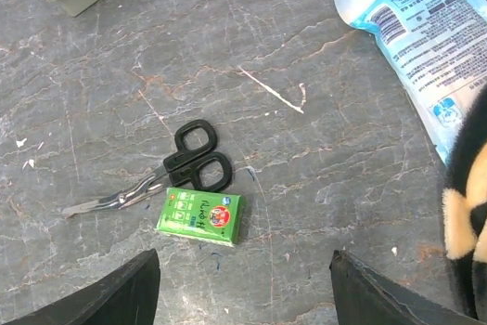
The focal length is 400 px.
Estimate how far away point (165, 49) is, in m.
0.347
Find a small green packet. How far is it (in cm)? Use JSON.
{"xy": [202, 214], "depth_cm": 28.5}
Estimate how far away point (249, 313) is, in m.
0.283
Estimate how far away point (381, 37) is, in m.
0.284
